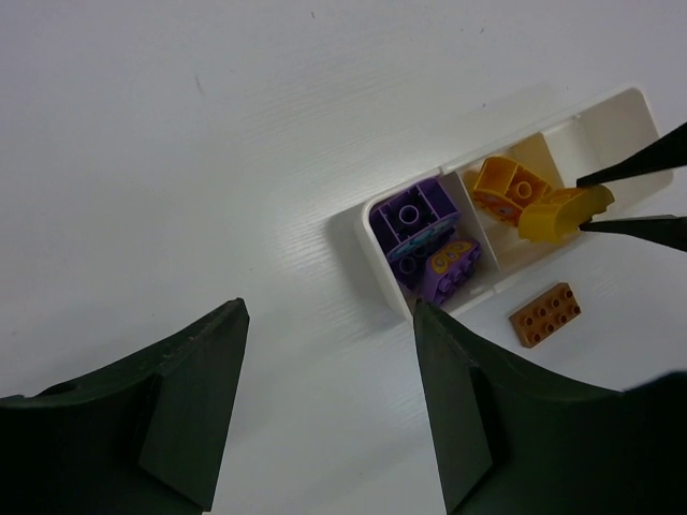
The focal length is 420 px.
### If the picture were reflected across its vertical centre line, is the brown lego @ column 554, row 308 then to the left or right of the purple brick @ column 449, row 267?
left

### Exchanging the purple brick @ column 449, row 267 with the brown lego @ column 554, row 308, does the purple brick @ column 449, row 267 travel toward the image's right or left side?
right

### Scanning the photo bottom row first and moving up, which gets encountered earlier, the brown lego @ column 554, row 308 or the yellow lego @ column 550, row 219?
the brown lego

